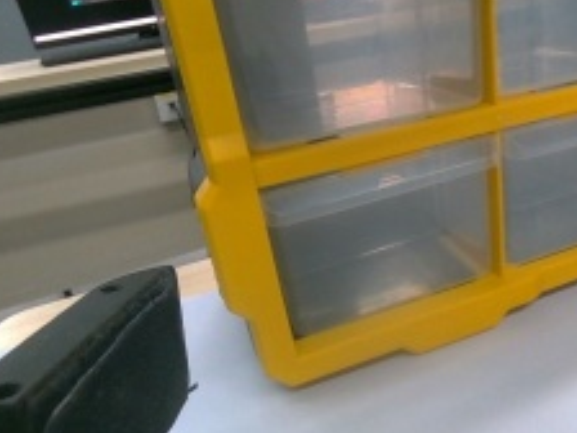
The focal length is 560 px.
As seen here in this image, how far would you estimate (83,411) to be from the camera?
0.233 ft

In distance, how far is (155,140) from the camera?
1428 mm

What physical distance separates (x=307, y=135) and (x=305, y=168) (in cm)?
1.4

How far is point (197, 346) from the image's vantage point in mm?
341

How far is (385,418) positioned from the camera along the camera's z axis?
250mm

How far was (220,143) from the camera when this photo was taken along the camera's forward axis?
0.230 meters

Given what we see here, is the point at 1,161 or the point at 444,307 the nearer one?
the point at 444,307

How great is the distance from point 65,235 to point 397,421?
1.317 m

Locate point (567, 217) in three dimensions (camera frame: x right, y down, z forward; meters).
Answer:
(0.161, 0.000, 0.303)

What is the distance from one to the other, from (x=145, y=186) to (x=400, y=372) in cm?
125.2

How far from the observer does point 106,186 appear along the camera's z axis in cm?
142.7

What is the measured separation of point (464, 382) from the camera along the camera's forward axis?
25.9 centimetres

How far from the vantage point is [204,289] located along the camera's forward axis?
445 mm

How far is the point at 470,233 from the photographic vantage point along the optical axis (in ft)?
0.943

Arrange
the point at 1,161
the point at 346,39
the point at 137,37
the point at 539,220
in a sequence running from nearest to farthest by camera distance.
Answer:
the point at 346,39, the point at 539,220, the point at 1,161, the point at 137,37

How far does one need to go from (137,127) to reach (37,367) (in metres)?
1.388

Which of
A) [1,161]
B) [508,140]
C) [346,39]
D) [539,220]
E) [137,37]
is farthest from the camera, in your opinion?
[137,37]

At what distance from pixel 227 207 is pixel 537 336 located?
174mm

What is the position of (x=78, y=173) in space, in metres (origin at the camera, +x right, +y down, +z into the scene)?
(-0.475, -0.095, 1.399)

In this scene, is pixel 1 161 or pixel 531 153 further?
pixel 1 161

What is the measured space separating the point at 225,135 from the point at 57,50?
1537mm

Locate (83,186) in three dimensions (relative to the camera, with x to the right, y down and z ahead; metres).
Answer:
(-0.468, -0.066, 1.409)
